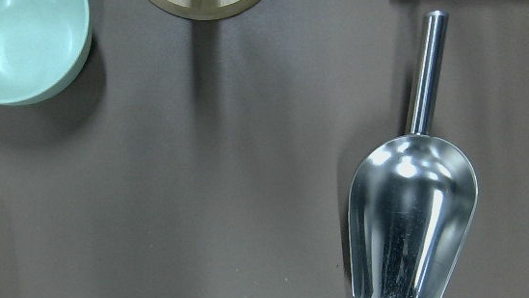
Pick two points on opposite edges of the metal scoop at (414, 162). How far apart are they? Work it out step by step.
Real size ≈ 8.2 cm
Edges: (374, 149), (477, 184)
Size in pixels = √((477 − 374)² + (184 − 149)²) = 109 px
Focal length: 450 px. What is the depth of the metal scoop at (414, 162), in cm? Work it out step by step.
Depth = focal length × real size / size in pixels = 450 × 8.2 / 109 = 33.9 cm
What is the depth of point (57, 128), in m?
0.397
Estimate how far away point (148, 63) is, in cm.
39.6
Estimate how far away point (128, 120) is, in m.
0.395
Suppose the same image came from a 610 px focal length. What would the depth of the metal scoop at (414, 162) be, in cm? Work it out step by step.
Depth = focal length × real size / size in pixels = 610 × 8.2 / 109 = 45.9 cm
